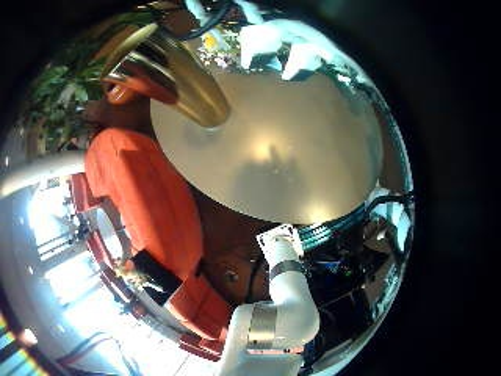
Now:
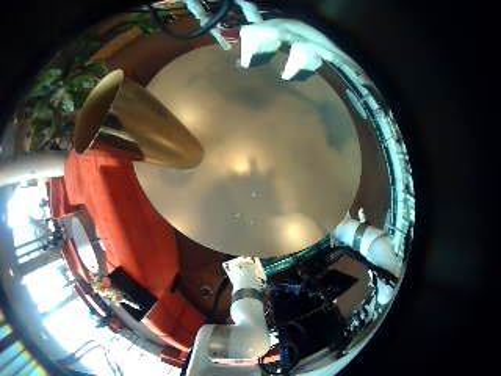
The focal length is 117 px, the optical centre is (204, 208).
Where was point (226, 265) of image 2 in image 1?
[260, 238]
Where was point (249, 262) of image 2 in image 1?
[286, 234]
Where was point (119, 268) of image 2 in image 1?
[143, 251]
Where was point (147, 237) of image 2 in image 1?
[172, 218]
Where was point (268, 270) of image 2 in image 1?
[303, 246]
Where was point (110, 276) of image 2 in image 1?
[134, 259]
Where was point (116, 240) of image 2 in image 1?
[140, 222]
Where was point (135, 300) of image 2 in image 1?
[159, 283]
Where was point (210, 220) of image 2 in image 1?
[244, 180]
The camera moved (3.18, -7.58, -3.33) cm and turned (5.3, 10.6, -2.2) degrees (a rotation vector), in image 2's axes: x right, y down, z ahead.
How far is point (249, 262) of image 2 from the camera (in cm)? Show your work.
Same point in image 1: (286, 234)
Lens distortion: too large to triangulate
Depth ~ 39.6 cm
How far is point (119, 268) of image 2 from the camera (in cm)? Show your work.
Same point in image 1: (143, 251)
Lens distortion: too large to triangulate
Depth ~ 68.2 cm
